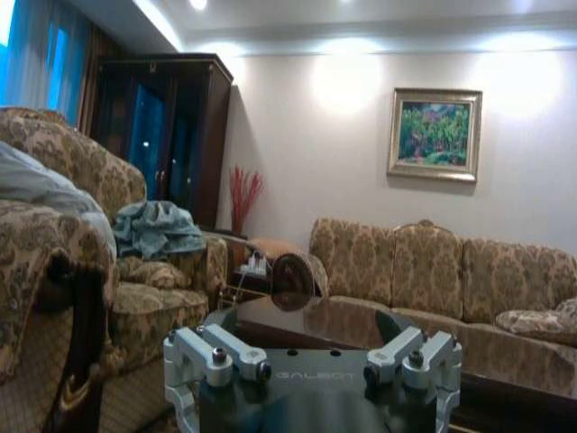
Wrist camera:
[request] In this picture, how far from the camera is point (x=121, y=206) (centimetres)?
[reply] 177cm.
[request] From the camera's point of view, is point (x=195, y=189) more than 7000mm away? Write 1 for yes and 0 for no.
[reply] 0
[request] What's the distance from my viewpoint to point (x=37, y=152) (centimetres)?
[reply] 136cm.
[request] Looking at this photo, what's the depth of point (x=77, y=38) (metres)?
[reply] 3.41m.
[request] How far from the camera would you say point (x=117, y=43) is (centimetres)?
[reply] 376cm.
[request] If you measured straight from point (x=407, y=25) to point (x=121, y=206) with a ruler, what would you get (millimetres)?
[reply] 2920mm.
